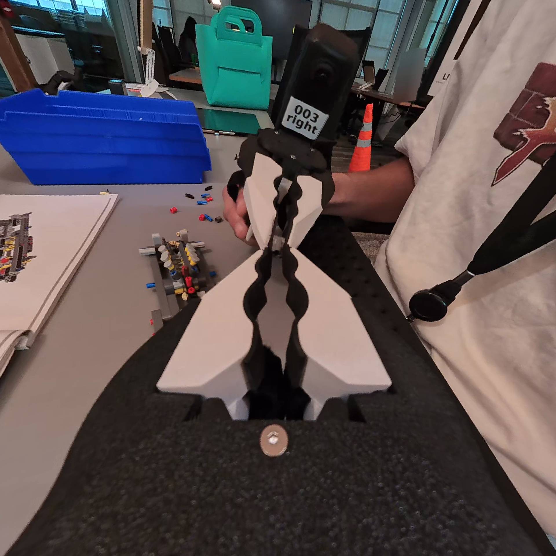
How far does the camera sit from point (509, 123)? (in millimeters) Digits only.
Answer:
210
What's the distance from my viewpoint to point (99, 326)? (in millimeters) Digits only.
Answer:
211
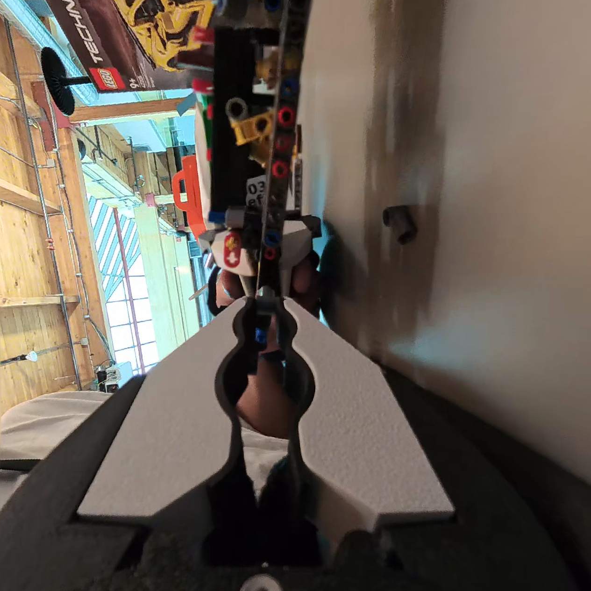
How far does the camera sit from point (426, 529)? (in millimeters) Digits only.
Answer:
59
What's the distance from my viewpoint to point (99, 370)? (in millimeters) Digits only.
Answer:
4698
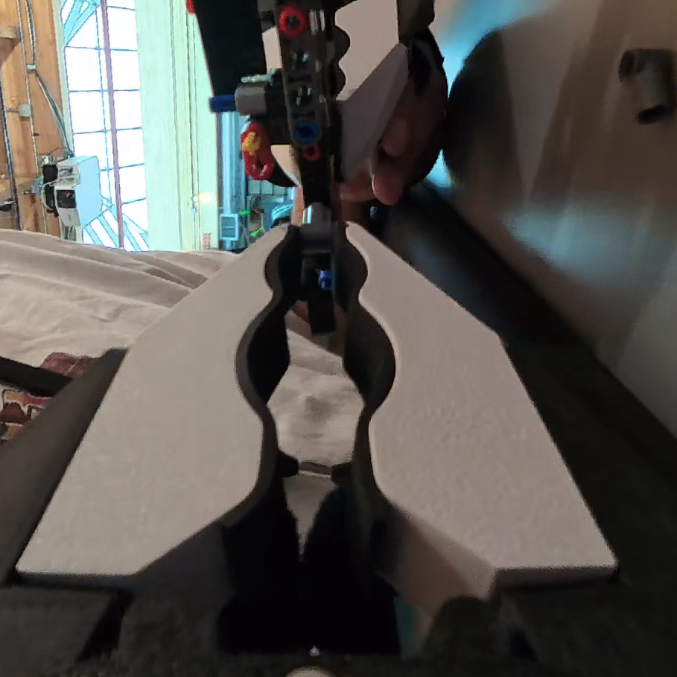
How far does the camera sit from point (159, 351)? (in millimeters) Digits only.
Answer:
94
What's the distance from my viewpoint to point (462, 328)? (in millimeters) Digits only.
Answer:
100
